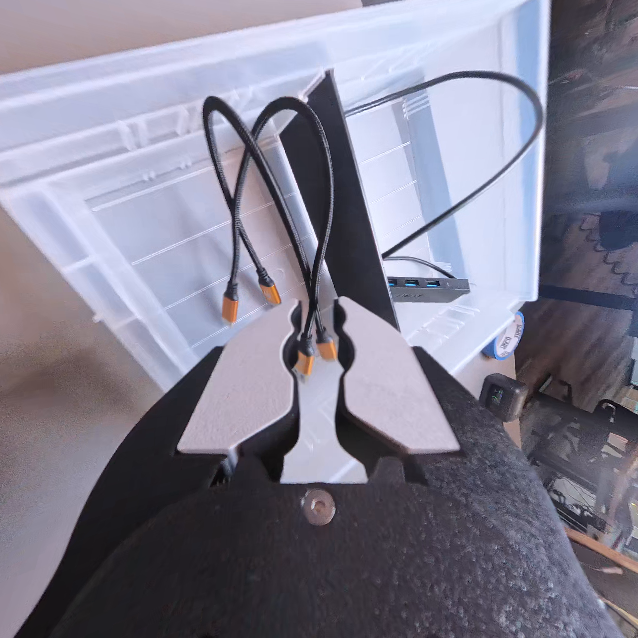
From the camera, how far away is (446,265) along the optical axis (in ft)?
1.031

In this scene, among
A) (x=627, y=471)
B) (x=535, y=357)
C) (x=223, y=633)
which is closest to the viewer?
(x=223, y=633)

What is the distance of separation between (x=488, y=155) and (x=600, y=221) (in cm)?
197.2

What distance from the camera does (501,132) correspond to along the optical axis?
20.2 centimetres

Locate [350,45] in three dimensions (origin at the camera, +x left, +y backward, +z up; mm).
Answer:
(-14, -117, 120)

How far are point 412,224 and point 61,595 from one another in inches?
12.43

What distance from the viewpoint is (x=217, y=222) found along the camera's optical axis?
7.57 inches

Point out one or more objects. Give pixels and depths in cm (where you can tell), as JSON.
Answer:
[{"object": "blue tape roll", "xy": [507, 336]}, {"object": "black braided USB cables", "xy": [241, 179]}, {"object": "clear plastic bin", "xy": [138, 165]}, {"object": "black hub", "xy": [429, 288], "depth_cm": 23.3}, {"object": "dark divider", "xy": [352, 214], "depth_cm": 16.9}]

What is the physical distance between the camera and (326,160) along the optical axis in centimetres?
11.8

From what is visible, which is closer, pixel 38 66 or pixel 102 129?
pixel 102 129

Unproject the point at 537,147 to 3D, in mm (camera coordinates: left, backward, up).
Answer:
(-154, -189, 121)

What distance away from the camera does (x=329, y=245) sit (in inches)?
8.45

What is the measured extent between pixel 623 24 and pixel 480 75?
5.798 ft

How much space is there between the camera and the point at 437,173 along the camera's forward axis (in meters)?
0.283

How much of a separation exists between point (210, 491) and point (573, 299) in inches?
95.95

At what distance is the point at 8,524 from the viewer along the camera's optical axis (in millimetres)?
176

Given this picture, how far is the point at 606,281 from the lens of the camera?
270.6 cm

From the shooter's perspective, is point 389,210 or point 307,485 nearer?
point 307,485
